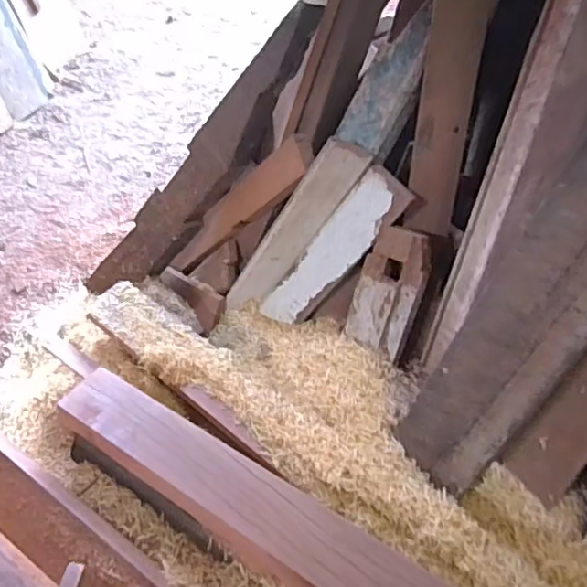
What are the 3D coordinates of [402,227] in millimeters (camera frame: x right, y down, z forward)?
(215, -135, 1248)

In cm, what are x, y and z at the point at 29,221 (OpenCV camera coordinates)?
(-109.3, -29.6, 220.9)

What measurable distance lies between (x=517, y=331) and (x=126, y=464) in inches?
27.05

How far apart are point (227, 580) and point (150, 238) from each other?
939 mm

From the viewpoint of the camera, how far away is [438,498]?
100.7cm

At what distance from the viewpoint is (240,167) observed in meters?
1.370

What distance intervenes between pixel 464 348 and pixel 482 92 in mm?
663

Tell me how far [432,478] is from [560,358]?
32.1 cm

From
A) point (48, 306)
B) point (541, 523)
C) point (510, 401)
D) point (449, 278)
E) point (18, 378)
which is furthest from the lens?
point (48, 306)

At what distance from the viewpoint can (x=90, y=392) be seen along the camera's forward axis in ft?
3.481

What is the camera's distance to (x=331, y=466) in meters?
1.052

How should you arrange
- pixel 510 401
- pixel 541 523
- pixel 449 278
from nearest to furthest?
pixel 510 401, pixel 541 523, pixel 449 278

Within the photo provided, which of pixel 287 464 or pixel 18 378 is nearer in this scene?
pixel 287 464

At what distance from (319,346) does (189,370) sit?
0.972 feet

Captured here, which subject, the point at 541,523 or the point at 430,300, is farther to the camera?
the point at 430,300

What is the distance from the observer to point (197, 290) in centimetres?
153.5

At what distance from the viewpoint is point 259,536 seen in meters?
0.905

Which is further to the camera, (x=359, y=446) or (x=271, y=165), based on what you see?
(x=271, y=165)

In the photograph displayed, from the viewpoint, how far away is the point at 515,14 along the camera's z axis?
3.987 feet

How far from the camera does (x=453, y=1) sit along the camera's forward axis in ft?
3.464

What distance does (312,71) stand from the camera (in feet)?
4.132

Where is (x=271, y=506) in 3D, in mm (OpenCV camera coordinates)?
(-42, 355, 936)

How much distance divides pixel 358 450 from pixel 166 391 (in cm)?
45.1
